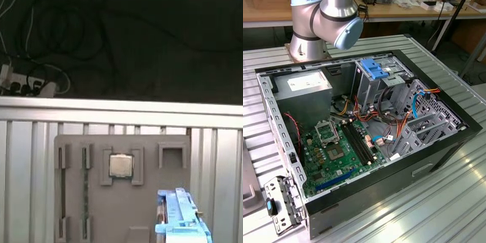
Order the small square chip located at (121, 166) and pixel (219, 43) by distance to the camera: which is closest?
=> the small square chip located at (121, 166)
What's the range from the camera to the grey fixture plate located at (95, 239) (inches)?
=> 20.0 inches
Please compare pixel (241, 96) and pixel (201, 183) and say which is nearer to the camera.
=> pixel (201, 183)
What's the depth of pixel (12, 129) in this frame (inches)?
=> 21.1 inches
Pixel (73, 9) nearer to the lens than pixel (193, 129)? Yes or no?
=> no
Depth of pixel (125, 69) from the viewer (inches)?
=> 53.0 inches
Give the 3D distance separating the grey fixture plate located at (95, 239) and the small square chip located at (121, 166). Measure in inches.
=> 4.7 inches
